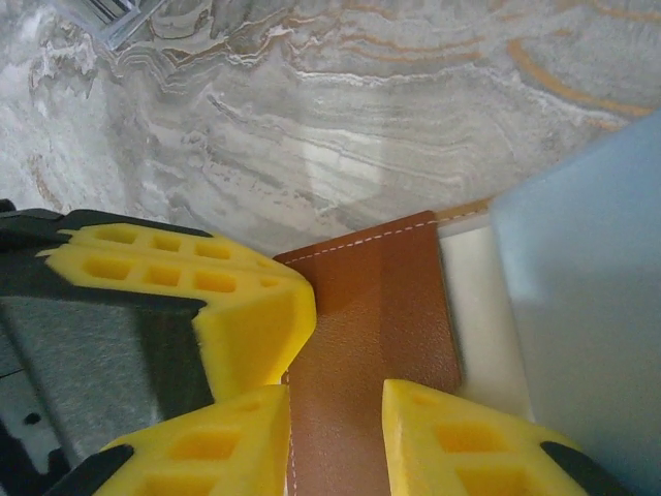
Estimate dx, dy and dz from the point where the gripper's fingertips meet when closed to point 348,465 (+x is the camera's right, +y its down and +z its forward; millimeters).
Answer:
(4, 26, 19)

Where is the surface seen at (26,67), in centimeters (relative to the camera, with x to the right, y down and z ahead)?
(-21.4, -12.6, 27.9)

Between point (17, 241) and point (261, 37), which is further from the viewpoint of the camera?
point (261, 37)

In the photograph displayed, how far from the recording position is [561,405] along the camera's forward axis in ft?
0.27

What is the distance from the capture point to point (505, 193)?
0.297ft

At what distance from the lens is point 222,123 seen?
150mm

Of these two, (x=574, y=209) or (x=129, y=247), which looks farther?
(x=129, y=247)

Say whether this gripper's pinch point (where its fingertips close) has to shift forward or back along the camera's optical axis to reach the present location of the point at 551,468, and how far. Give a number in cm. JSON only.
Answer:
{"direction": "back", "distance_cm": 3.7}

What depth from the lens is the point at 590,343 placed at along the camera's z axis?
0.08 metres

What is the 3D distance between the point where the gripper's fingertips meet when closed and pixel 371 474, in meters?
0.03

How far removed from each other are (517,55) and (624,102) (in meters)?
0.02

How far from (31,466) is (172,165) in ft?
0.38

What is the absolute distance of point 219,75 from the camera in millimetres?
152

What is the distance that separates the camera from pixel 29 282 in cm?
7.6

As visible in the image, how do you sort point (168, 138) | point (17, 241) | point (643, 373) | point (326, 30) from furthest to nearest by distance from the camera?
1. point (168, 138)
2. point (326, 30)
3. point (17, 241)
4. point (643, 373)

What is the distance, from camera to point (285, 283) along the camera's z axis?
106 mm

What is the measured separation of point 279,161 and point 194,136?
5.0cm

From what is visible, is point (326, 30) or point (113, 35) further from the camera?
point (113, 35)

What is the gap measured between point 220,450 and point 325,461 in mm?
55

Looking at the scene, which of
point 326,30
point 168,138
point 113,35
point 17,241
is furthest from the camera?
point 113,35

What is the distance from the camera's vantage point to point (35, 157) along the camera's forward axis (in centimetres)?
26.8

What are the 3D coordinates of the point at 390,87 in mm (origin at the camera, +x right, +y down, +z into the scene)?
(16, -43, 108)

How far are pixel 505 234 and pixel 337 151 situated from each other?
0.05m

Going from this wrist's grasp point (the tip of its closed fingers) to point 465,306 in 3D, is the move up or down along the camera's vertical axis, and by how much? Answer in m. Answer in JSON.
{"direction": "up", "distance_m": 0.022}

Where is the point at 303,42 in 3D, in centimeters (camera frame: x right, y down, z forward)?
(-0.9, -6.5, 12.7)

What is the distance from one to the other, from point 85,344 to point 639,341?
10.4cm

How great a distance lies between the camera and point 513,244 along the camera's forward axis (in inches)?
3.49
